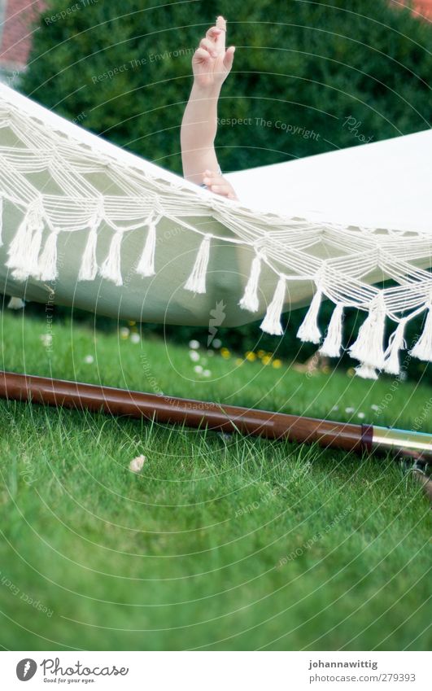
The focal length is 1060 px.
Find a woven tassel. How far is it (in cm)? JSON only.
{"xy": [27, 242], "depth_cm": 176.7}
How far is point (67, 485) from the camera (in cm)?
176.6
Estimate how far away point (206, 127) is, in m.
2.211
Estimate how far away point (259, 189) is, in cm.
247.9
